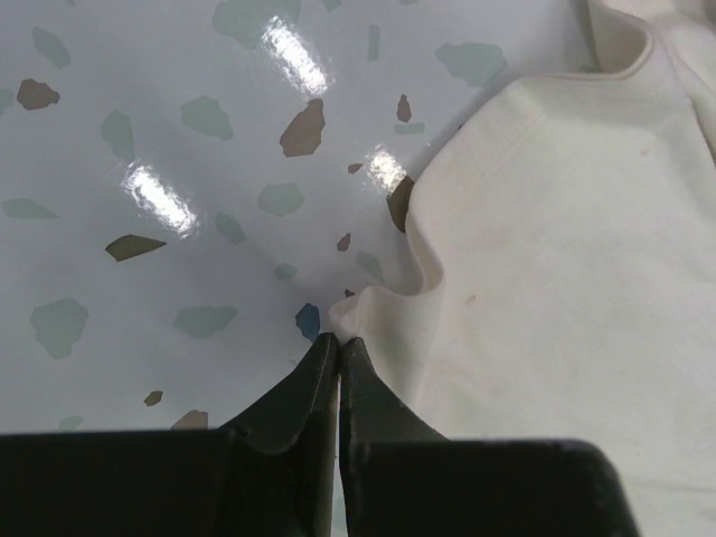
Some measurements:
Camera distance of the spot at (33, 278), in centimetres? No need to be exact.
About 14 cm.
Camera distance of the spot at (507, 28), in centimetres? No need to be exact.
About 15 cm.
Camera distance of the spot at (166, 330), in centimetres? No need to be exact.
About 15 cm.
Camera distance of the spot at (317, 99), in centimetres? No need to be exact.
About 14 cm.
